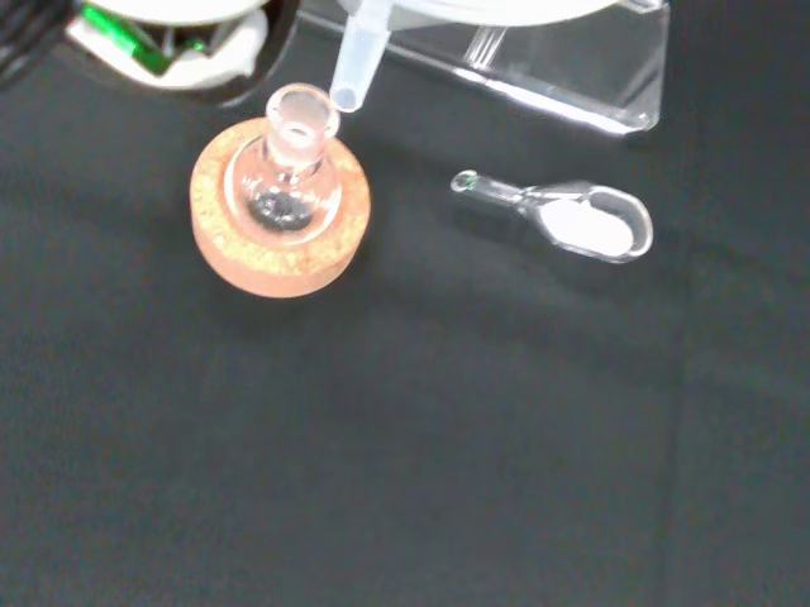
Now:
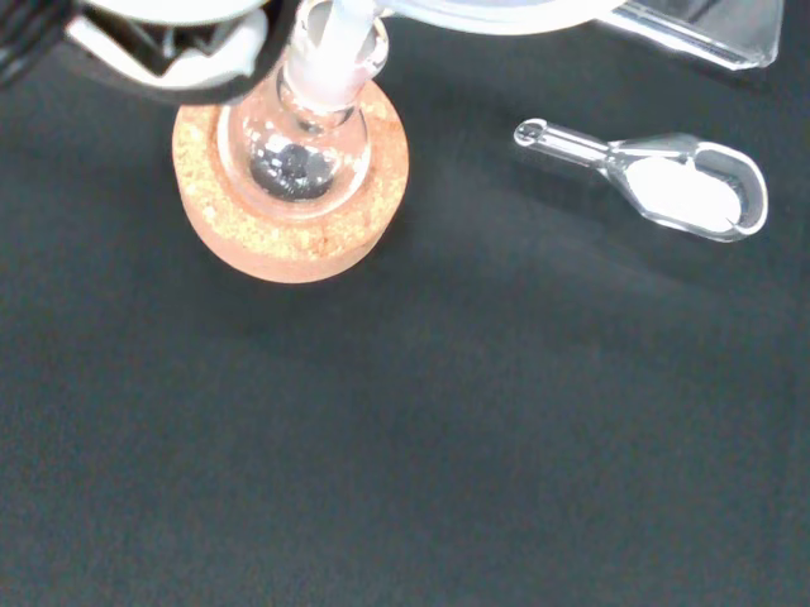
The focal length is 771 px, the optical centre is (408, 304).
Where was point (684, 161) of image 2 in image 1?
[580, 201]
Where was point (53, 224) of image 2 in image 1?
[95, 255]
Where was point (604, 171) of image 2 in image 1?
[522, 210]
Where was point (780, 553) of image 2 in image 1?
[675, 506]
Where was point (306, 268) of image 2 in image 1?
[293, 282]
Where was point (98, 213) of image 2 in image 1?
[129, 247]
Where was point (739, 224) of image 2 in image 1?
[631, 249]
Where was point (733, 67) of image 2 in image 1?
[623, 131]
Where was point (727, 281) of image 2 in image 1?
[624, 294]
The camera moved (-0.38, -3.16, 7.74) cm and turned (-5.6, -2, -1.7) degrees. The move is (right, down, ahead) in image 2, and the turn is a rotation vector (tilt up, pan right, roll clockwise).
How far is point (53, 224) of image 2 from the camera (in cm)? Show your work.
Same point in image 1: (95, 255)
Lens distortion: small
Without the rotation = (95, 255) rotated by (5.6, 2, 1.7) degrees = (125, 171)
Disparity in x = 125 - 53 = 72 px
Pixels from centre = 125 - 408 = -283 px
Depth = (focal length * move right - pixels from centre * move ahead) / disparity = (771 * (-0.38) - (-283) * 7.74) / 72 = (-292.98 - (-2190.42)) / 72 = 1897.44 / 72 = 26.4 cm
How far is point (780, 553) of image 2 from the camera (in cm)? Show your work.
Same point in image 1: (675, 506)
Lens distortion: small
Without the rotation = (675, 506) rotated by (5.6, 2, 1.7) degrees = (695, 437)
Disparity in y = 437 - 553 = -116 px
Pixels from centre = 437 - 304 = 133 px
Depth = (focal length * move down - pixels from centre * move ahead) / disparity = (771 * (-3.16) - 133 * 7.74) / (-116) = (-2436.36 - 1029.42) / (-116) = -3465.78 / (-116) = 29.9 cm
